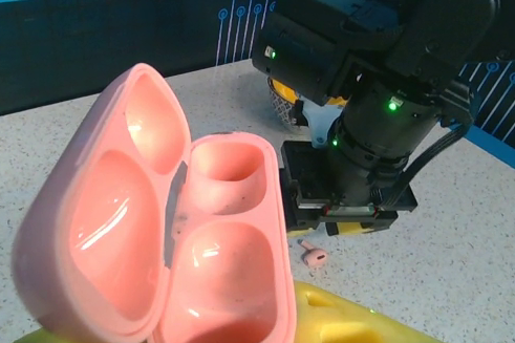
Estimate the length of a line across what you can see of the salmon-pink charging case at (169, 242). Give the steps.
Actual span ~ 4.0 cm
Edges: (53, 170), (295, 321)
Span in pixels = sqrt((295 - 53)**2 + (321 - 170)**2) = 285 px
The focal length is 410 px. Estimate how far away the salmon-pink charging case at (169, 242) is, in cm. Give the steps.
Distance = focal length * actual span / span in pixels = 410 * 4.0 / 285 = 5.8 cm
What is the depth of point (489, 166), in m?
0.58
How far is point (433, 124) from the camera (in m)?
0.25
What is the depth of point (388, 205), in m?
0.31
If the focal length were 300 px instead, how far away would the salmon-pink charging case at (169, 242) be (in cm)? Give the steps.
Distance = focal length * actual span / span in pixels = 300 * 4.0 / 285 = 4.2 cm
